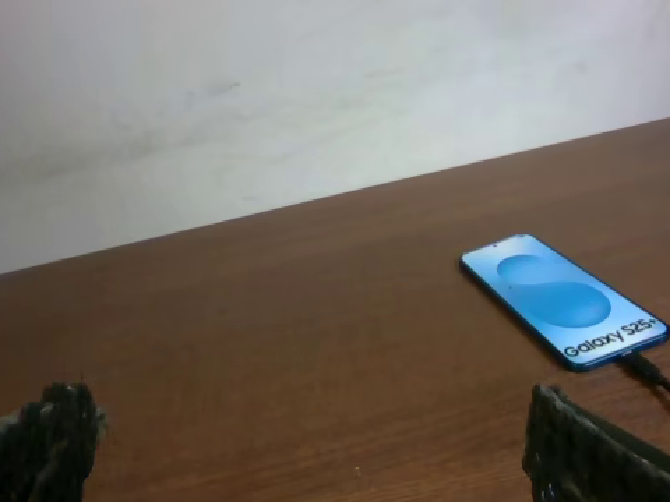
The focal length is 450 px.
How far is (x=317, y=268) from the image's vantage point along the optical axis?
47.6 cm

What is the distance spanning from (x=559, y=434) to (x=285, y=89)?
531 mm

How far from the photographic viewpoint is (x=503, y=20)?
0.55 meters

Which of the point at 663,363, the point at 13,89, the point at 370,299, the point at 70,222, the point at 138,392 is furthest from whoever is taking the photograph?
the point at 70,222

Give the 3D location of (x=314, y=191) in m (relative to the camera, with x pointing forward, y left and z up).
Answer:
(0.623, 0.028, 0.081)

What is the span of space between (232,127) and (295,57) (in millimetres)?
114

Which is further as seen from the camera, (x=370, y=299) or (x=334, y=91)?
(x=334, y=91)

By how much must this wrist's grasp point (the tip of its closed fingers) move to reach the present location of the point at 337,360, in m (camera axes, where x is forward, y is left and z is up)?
(0.257, -0.005, -0.051)

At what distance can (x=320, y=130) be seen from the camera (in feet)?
1.91

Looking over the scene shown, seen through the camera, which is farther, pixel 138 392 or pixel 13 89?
pixel 13 89

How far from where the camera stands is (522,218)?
1.585 ft

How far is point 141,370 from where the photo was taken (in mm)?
384

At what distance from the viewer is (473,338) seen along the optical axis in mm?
345

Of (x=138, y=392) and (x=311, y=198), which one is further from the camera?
(x=311, y=198)

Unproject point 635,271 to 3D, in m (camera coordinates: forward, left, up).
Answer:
(0.377, -0.246, -0.017)

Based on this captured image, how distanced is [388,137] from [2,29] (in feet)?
1.51

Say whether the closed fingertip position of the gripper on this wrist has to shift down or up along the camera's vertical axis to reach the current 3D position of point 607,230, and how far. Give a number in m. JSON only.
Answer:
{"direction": "up", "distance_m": 0.053}

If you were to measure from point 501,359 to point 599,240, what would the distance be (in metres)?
0.18

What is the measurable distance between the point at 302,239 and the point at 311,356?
0.20 metres

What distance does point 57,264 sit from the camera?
2.014ft

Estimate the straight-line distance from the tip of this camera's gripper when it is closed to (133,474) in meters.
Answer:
0.26

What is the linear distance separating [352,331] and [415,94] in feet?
1.12

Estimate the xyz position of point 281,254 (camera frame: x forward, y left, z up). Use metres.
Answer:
(0.515, 0.061, -0.004)

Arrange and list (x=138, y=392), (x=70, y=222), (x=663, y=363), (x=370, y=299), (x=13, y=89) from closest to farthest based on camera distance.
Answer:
1. (x=663, y=363)
2. (x=138, y=392)
3. (x=370, y=299)
4. (x=13, y=89)
5. (x=70, y=222)

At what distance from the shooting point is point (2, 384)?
1.324 feet

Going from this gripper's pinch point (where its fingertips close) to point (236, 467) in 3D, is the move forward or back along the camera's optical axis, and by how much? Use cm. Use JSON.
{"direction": "forward", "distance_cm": 19.0}

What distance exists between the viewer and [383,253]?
1.561 feet
